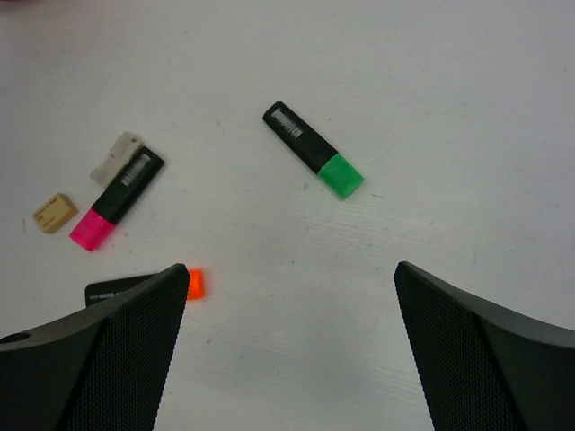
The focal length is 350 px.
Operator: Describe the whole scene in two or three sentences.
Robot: A pale, plain surface is seen from above, with two dark gripper fingers reaching in from the bottom corners. Three black highlighters with green, pink and orange ends lie scattered on it. Two small pale blocks, one tan and one greyish, sit near the left side.
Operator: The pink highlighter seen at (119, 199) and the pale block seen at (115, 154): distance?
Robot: approximately 4.3 centimetres
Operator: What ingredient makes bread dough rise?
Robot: Yeast
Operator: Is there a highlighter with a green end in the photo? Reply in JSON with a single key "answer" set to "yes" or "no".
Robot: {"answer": "yes"}
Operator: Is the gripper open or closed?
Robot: It's open.
